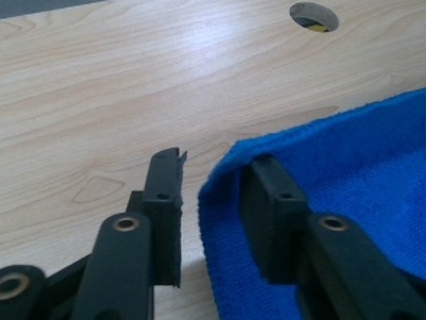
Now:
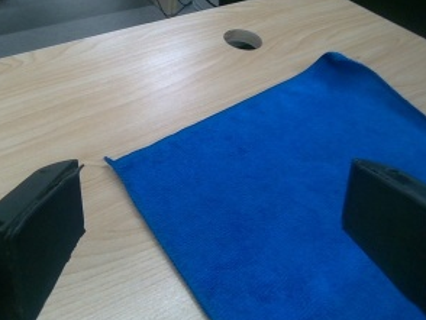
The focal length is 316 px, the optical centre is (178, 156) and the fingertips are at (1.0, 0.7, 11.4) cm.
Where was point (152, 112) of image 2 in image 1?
[189, 108]
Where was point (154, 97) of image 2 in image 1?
[193, 88]
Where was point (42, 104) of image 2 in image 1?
[51, 85]
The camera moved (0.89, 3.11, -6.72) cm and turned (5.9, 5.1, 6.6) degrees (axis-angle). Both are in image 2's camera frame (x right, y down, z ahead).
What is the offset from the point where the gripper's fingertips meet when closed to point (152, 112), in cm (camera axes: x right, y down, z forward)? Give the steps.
In image 1: (189, 108)
Lens distortion: small
Corrected for the turn = (189, 108) rotated by (-5.9, -5.1, -6.6) degrees = (157, 141)
Shift in y = 141 − 112 = 29 px
Pixels from centre = 141 − 156 = -15 px
Depth = (focal length × move down − pixels from centre × move ahead) ÷ shift = (316 × 3.11 − (-15) × (-6.72)) ÷ 29 = (982.76 − 100.8) ÷ 29 = 881.96 ÷ 29 = 30.4 cm
Right of the camera = (x − centre x) × depth ÷ focal length = (152 − 178) × 30.4 ÷ 316 = -2.5 cm
Down from the camera = (y − centre y) × depth ÷ focal length = (112 − 156) × 30.4 ÷ 316 = -4.2 cm
Offset = (right, down, depth) − fingertips = (-2.5, -4.2, 30.4) − (1.0, 0.7, 11.4) = (-3.5, -4.9, 19.0) cm
Would closing now pinch that exact spot? no
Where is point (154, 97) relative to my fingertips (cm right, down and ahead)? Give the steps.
In image 1: (193, 88)
Lens distortion: small
Corrected for the turn = (193, 88) rotated by (-5.9, -5.1, -6.6) degrees = (159, 122)
Shift in y = 122 − 97 = 25 px
Pixels from centre = 122 − 156 = -34 px
Depth = (focal length × move down − pixels from centre × move ahead) ÷ shift = (316 × 3.11 − (-34) × (-6.72)) ÷ 25 = (982.76 − 228.48) ÷ 25 = 754.28 ÷ 25 = 30.2 cm
Right of the camera = (x − centre x) × depth ÷ focal length = (154 − 178) × 30.2 ÷ 316 = -2.3 cm
Down from the camera = (y − centre y) × depth ÷ focal length = (97 − 156) × 30.2 ÷ 316 = -5.6 cm
Offset = (right, down, depth) − fingertips = (-2.3, -5.6, 30.2) − (1.0, 0.7, 11.4) = (-3.3, -6.3, 18.8) cm
Would closing now pinch that exact spot? no
